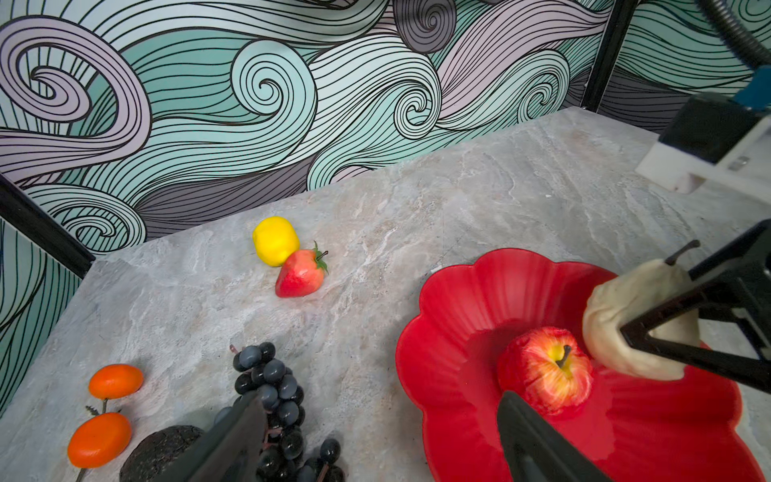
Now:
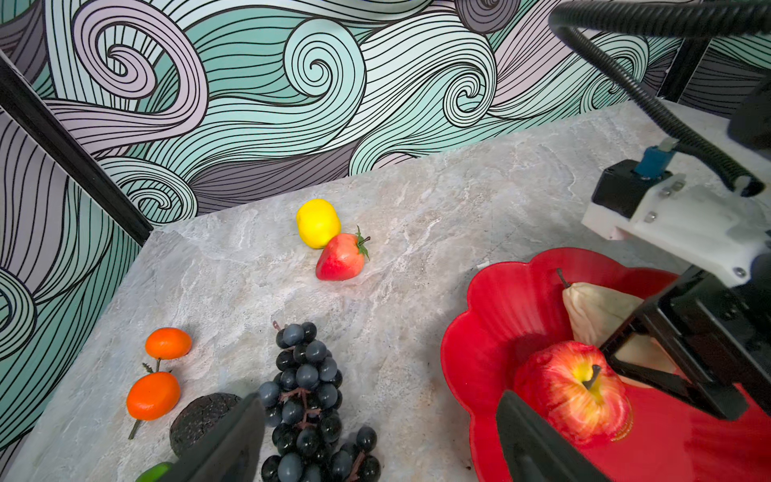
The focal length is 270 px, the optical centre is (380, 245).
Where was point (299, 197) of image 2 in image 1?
[257, 215]
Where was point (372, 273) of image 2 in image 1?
[332, 286]
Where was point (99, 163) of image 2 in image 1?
[26, 192]
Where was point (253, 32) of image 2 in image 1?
[196, 53]
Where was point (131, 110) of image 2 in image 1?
[63, 134]
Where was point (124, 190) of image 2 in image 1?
[58, 220]
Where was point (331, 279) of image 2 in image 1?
[291, 296]
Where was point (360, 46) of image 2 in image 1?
[309, 66]
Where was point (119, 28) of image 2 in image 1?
[44, 49]
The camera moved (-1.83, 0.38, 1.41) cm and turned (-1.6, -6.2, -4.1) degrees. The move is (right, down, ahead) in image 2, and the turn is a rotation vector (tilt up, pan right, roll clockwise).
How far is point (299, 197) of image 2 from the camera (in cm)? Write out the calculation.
In image 1: (257, 215)
Lens distortion: small
Without the rotation = (257, 215) rotated by (1.6, 6.2, 4.1) degrees = (293, 201)
Disparity in x = 293 - 299 = -6 px, too small to triangulate
Estimated depth ≈ 54.2 cm
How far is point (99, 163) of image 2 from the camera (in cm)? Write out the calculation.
In image 1: (26, 192)
Lens distortion: small
Without the rotation = (26, 192) rotated by (1.6, 6.2, 4.1) degrees = (98, 170)
Disparity in y = 170 - 163 = 7 px, too small to triangulate
Estimated depth ≈ 48.4 cm
